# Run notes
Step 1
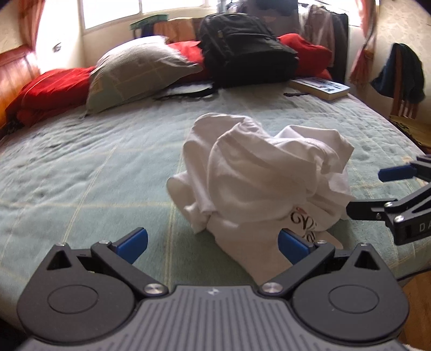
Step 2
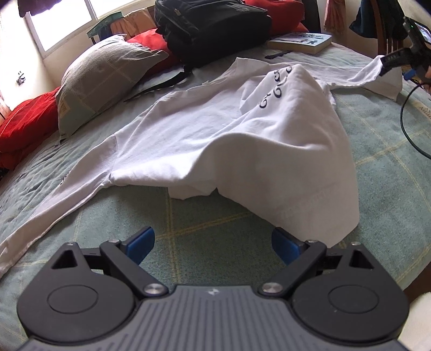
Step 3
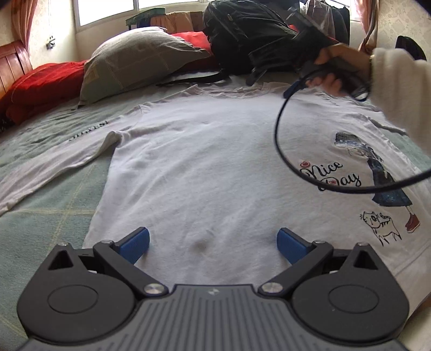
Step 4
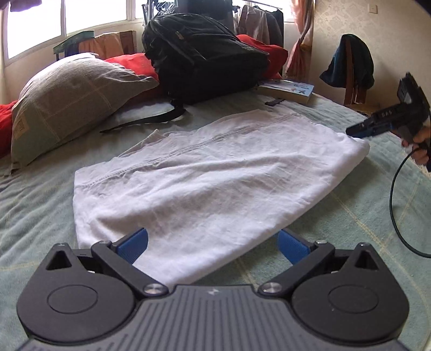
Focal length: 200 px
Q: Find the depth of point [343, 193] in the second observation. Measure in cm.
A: 13.7 cm
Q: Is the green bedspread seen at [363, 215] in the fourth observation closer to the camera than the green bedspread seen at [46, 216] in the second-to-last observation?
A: no
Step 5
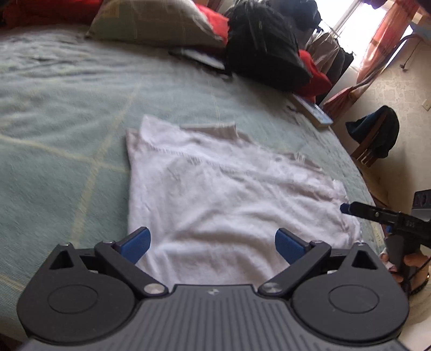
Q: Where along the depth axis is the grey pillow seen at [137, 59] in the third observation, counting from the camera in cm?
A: 51.6 cm
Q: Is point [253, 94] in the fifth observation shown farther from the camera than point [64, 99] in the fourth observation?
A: yes
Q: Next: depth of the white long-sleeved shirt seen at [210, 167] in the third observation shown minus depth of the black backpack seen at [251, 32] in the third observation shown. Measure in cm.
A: -24.9 cm
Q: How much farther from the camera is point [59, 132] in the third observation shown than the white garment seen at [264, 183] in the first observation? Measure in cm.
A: 19.1 cm
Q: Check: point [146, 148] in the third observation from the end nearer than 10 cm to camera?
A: no
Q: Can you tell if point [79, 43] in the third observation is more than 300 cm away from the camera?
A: no
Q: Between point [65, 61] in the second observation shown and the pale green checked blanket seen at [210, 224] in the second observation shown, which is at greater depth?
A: point [65, 61] in the second observation shown
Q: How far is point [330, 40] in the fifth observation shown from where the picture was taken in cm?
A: 130.3 cm
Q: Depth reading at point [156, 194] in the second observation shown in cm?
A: 24.4 cm
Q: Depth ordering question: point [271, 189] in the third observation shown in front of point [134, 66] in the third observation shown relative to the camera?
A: yes
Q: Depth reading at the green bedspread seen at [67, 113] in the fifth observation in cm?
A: 20.4 cm
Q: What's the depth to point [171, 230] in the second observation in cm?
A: 20.6 cm
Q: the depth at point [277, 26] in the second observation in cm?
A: 64.2 cm
